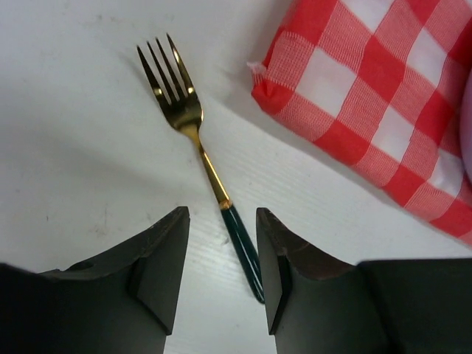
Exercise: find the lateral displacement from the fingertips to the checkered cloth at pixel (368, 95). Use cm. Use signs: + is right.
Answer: 8.3
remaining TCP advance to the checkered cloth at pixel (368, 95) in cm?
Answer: 6.4
